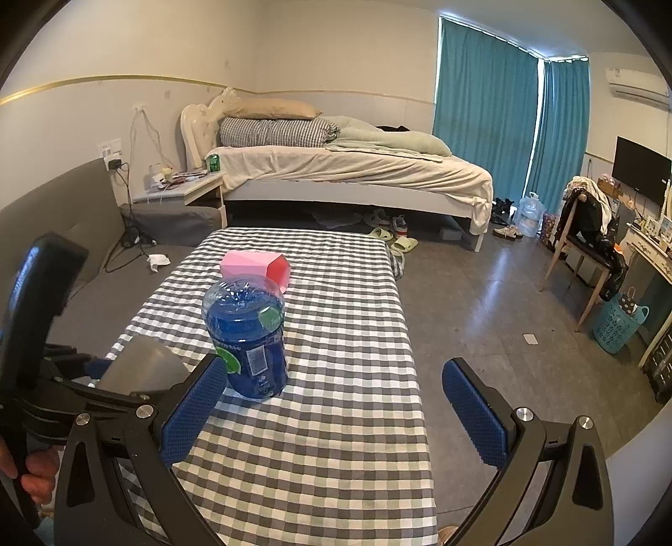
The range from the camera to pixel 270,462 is one hundred seventy-eight millimetres.
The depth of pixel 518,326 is one thousand seventy-two millimetres.
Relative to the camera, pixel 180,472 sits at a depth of one hundred fifty millimetres.
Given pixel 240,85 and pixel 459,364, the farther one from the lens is pixel 240,85.
